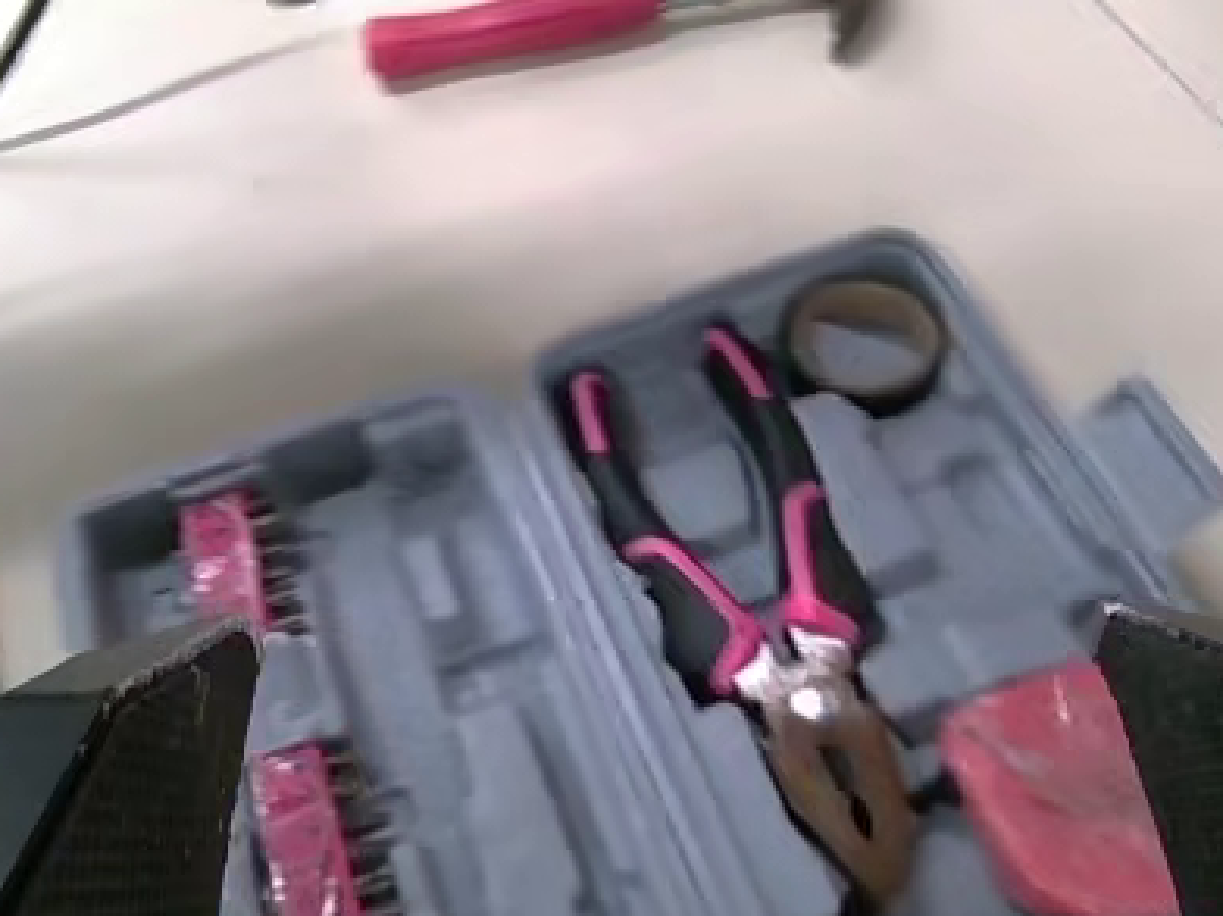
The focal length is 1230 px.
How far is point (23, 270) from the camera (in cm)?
40.6
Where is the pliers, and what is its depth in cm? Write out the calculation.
Pixel: (786, 661)
Opposite edges: (669, 663), (864, 579)
Size in the image = √((864 - 669)² + (663 - 579)²) = 212 px
Physical size ≈ 5.0 cm
Depth = focal length × physical size / size in the image = 1230 × 5.0 / 212 = 29.0 cm
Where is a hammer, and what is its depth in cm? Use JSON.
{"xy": [411, 48], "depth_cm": 41.8}
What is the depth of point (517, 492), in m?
0.310
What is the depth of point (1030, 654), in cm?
27.4
